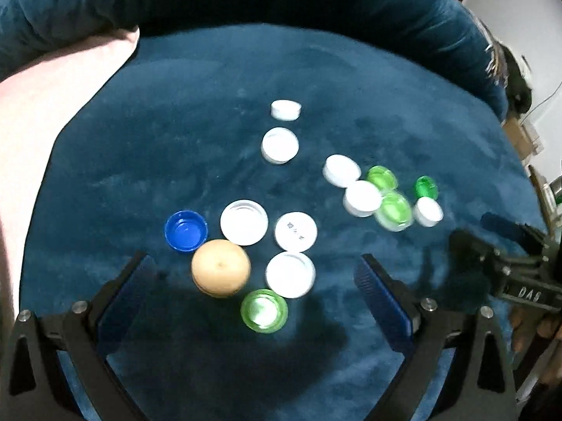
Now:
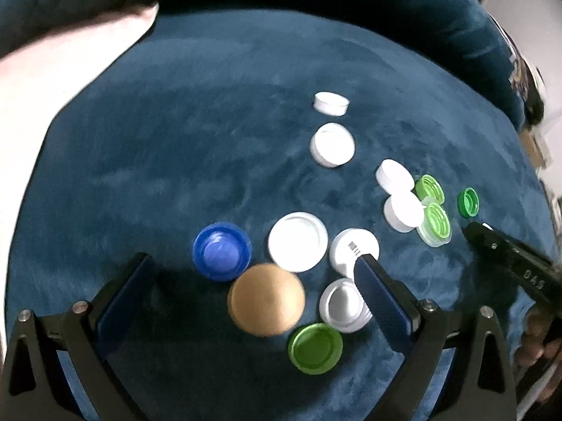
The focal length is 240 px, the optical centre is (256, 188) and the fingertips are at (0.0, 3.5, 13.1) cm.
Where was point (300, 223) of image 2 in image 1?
[246, 208]
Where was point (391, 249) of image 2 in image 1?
[332, 229]
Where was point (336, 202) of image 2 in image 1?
[281, 192]
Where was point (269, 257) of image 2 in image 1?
[222, 234]
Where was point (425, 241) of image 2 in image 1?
[384, 226]
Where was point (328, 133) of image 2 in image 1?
[276, 136]
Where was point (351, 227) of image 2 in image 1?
[293, 211]
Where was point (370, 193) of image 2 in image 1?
[314, 183]
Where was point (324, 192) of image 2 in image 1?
[270, 183]
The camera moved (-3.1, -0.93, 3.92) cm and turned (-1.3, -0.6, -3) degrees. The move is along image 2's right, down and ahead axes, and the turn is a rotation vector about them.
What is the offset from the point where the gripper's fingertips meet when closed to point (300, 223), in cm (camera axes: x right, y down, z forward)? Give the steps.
In image 1: (246, 208)
Lens distortion: small
Without the rotation = (246, 208) rotated by (1.3, 0.6, 3) degrees = (248, 202)
Disparity in x = 248 - 300 = -52 px
Pixels from centre = 248 - 256 = -8 px
Depth = (focal length * move right - pixels from centre * move ahead) / disparity = (240 * (-3.1) - (-8) * 3.92) / (-52) = (-744 - (-31.36)) / (-52) = -712.64 / (-52) = 13.7 cm
Right of the camera = (x - centre x) * depth / focal length = (300 - 256) * 13.7 / 240 = 2.5 cm
Down from the camera = (y - centre y) * depth / focal length = (223 - 188) * 13.7 / 240 = 2.0 cm
Offset = (right, down, depth) - fingertips = (2.5, 2.0, 13.7) - (0.0, 3.5, 13.1) = (2.5, -1.5, 0.6) cm
Between the fingers? maybe
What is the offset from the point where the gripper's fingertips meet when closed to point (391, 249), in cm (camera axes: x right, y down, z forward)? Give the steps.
In image 1: (332, 229)
Lens distortion: too large to triangulate
Depth by eye ~ 13.8 cm
Right of the camera ~ 9.0 cm
Down from the camera ~ 4.1 cm
Offset = (right, down, depth) - fingertips = (9.0, 4.1, 13.8) - (0.0, 3.5, 13.1) = (9.0, 0.6, 0.7) cm
Between the fingers? no
